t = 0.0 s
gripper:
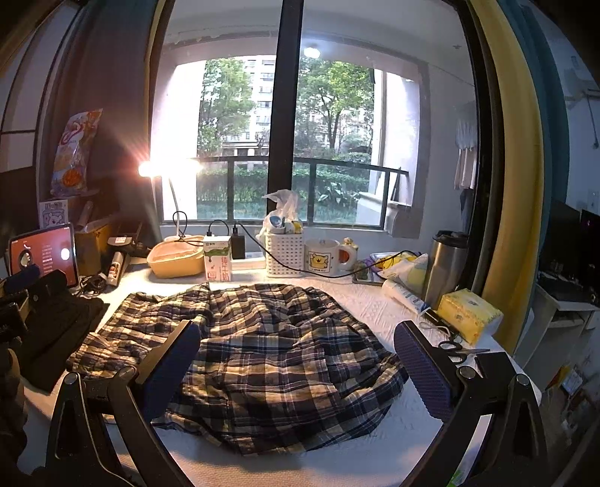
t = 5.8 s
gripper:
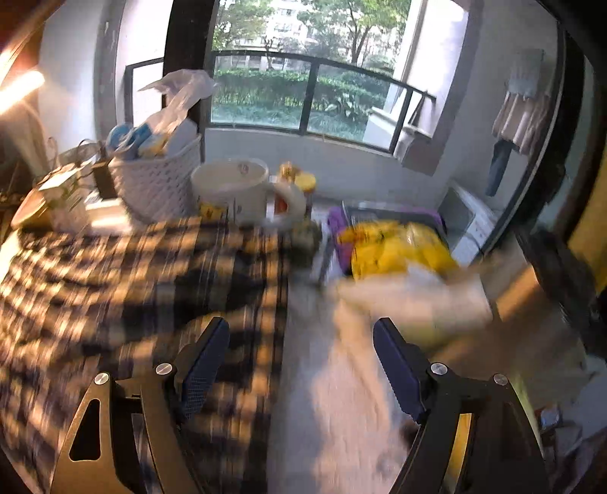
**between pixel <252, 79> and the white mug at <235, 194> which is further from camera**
pixel <252, 79>

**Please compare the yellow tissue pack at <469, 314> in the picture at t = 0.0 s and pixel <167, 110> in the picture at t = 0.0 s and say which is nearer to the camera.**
yellow tissue pack at <469, 314> in the picture at t = 0.0 s

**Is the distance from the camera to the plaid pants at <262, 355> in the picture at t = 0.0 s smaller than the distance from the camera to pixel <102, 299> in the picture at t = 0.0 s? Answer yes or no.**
Yes.

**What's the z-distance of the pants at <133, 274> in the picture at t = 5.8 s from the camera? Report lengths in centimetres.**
18.3

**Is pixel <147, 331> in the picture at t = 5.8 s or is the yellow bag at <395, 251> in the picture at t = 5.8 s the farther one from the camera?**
yellow bag at <395, 251> in the picture at t = 5.8 s

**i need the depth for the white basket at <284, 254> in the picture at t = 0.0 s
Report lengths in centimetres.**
58.2

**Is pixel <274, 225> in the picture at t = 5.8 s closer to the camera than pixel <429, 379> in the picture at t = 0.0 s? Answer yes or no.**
No.

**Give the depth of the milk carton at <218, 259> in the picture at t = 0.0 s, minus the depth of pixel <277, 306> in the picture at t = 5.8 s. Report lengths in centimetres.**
35.1

